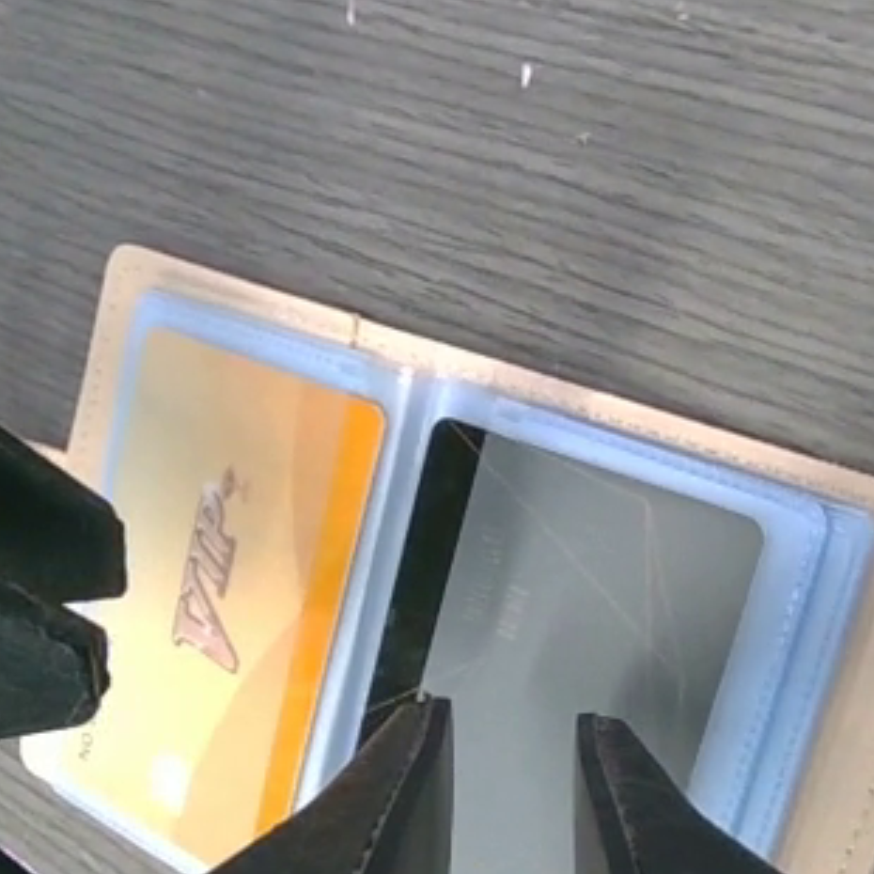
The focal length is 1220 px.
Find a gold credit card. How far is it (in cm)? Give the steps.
Position in the image: (249, 444)
Edge pixels: (154, 833), (268, 368)
Span in pixels = sqrt((268 - 154)^2 + (833 - 368)^2) = 479 px
True span ≈ 8.5 cm
Depth = focal length * true span / span in pixels = 1220 * 8.5 / 479 = 21.6 cm
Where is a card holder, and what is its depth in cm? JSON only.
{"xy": [432, 525], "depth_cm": 18.4}
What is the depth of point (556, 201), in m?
0.178
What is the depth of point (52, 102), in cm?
22.6
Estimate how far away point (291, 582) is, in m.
0.199
